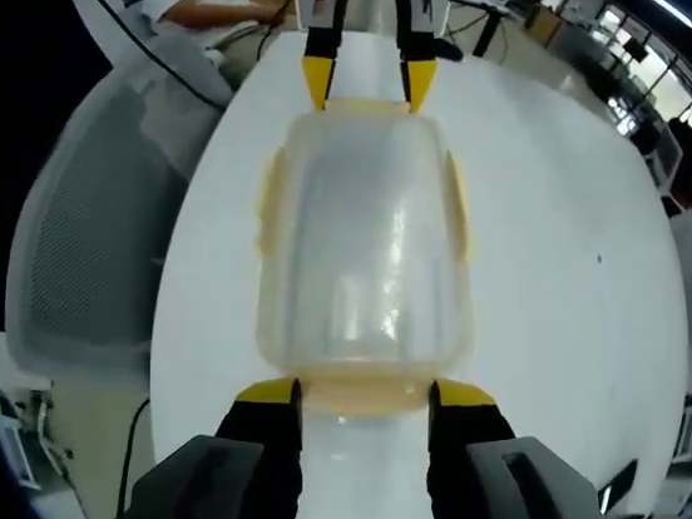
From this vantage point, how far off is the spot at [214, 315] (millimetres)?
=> Roughly 230 mm from the viewpoint.
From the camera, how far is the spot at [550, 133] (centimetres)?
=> Estimated at 34.9 cm.
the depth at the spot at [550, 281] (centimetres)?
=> The camera is 25.0 cm from the spot at [550, 281].
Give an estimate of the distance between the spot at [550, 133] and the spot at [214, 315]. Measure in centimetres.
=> roughly 60.1 cm
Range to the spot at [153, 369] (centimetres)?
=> Looks like 20.8 cm.
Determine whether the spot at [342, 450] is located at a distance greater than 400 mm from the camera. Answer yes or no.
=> No
